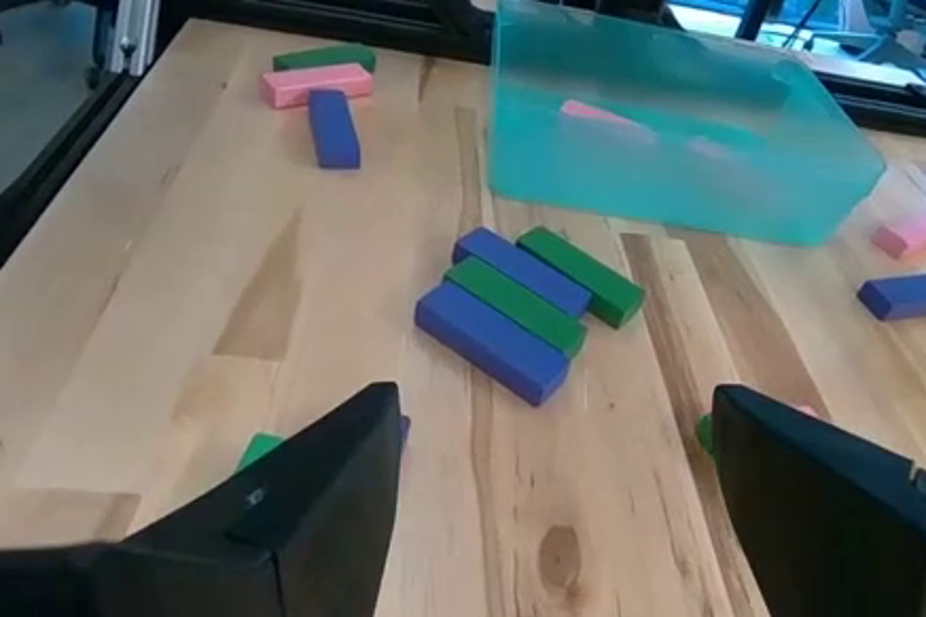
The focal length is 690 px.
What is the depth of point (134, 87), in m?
0.450
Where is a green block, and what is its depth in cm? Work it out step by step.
Position in the image: (615, 295)
Edges: (519, 238), (635, 312)
Span in the image = √((635 − 519)² + (312 − 238)²) = 138 px
Physical span ≈ 7.6 cm
Depth = focal length × physical span ÷ span in the image = 690 × 7.6 ÷ 138 = 38.0 cm
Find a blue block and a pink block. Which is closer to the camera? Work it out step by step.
Blue block: at (507, 353), depth ≈ 31.7 cm
Pink block: at (287, 83), depth ≈ 46.7 cm
Depths: 31.7 < 46.7
Closer: blue block
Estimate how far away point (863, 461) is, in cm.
7.9
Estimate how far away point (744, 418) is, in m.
0.095
